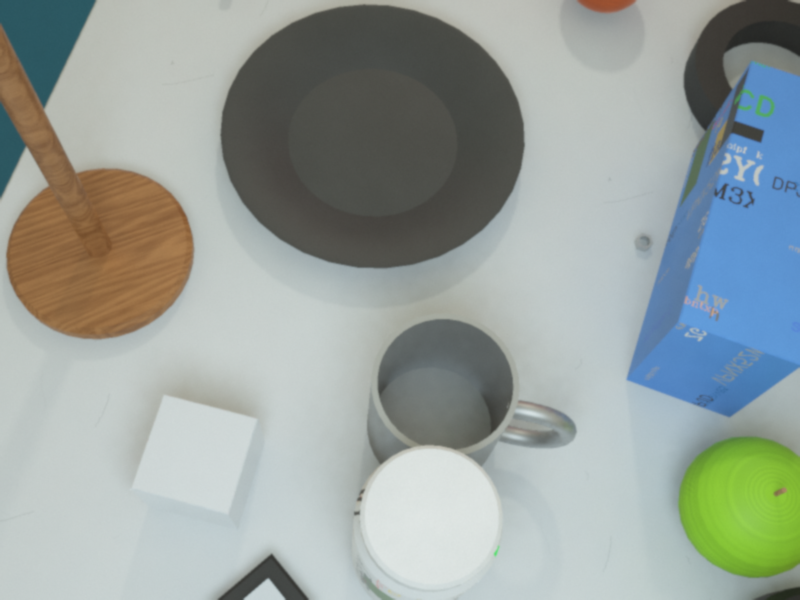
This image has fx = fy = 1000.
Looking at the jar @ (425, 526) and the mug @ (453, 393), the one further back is the mug.
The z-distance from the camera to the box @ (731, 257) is twenty inches.
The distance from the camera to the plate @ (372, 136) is twenty-five inches.
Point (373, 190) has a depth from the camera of twenty-four inches.
